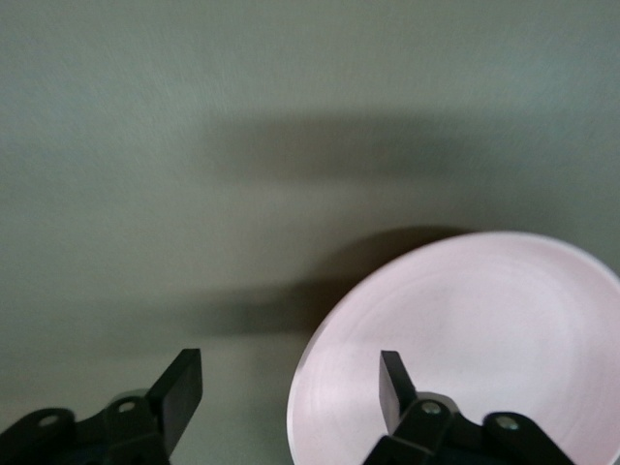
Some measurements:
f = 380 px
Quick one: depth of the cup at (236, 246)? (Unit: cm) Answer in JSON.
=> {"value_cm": null}
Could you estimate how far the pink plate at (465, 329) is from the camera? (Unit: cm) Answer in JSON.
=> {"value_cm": 22}
